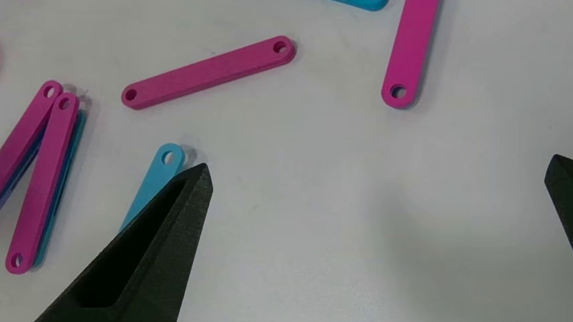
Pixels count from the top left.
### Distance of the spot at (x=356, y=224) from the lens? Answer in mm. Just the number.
246

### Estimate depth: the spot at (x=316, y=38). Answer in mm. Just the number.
296

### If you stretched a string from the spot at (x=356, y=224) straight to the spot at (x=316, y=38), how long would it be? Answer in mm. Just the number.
129

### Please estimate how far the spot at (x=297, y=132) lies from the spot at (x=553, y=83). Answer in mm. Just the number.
152

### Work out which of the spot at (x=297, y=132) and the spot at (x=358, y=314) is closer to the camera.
spot at (x=358, y=314)

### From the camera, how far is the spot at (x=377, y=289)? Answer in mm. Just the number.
229

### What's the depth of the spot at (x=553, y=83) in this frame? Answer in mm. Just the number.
232

